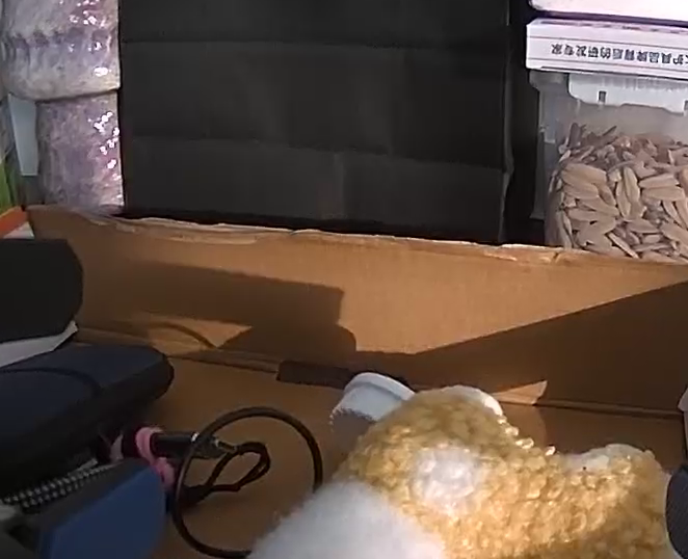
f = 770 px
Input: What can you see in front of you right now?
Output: An open cardboard box holds a fuzzy yellow-and-white plush toy, a white cap-like object, a black cable and some dark cases, with a clear container of seeds or nuts behind it.
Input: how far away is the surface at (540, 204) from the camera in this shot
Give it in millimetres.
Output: 415mm.
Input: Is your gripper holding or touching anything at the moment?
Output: It's unclear, because no gripper fingers can be clearly made out, though a fuzzy yellow-and-white toy is close to the camera.
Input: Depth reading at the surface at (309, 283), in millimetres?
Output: 322mm.
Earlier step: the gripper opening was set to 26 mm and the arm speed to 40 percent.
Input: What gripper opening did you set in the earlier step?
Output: 26 mm
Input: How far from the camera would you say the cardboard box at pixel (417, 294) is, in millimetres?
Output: 309mm.
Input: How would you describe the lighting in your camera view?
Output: Bright sunlight with strong shadows
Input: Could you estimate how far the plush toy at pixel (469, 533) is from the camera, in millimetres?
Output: 182mm.
